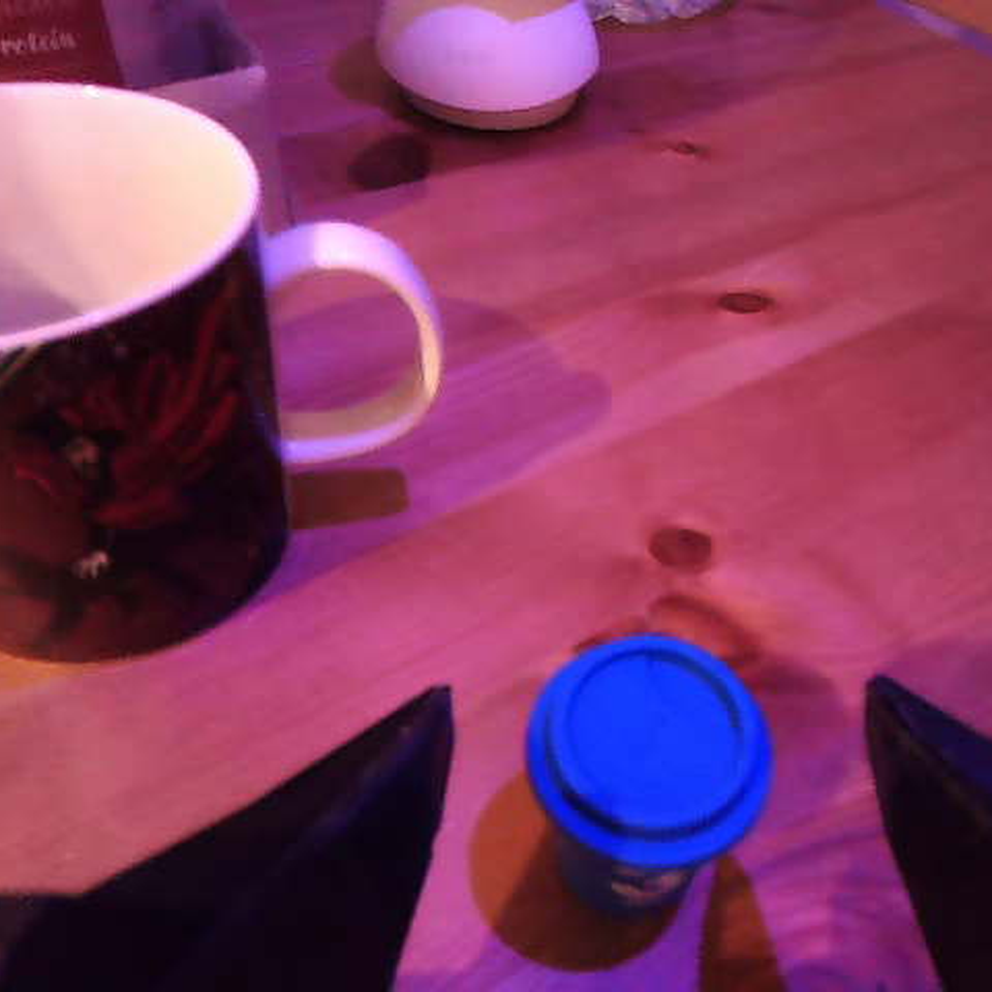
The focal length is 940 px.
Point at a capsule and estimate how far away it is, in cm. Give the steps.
Position in the image: (647, 761)
Opposite edges: (544, 807), (768, 729)
Apparent size = sqrt((768 - 544)^2 + (807 - 729)^2) = 237 px
Actual size: about 3.5 cm
Distance from the camera = focal length * actual size / apparent size = 940 * 3.5 / 237 = 13.9 cm
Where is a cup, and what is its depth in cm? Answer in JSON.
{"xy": [96, 383], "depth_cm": 13.6}
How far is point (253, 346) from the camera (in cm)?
16.0
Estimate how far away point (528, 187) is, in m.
0.322
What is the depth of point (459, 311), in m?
0.269
